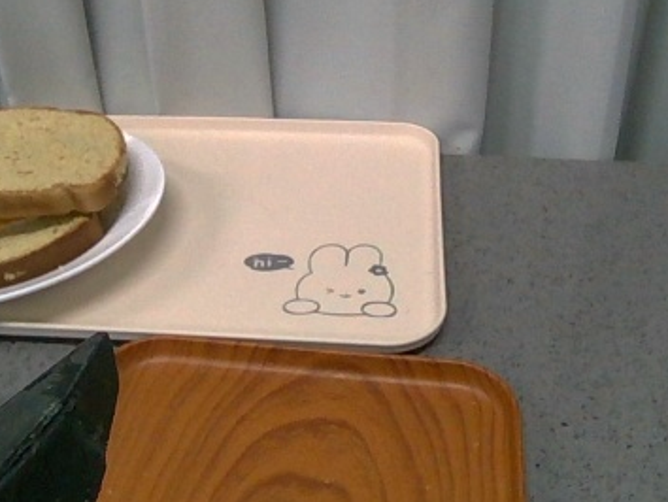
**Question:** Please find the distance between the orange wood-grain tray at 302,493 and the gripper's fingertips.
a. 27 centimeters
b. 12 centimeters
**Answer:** a. 27 centimeters

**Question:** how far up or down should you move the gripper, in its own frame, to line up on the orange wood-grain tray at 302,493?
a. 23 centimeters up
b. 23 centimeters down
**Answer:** b. 23 centimeters down

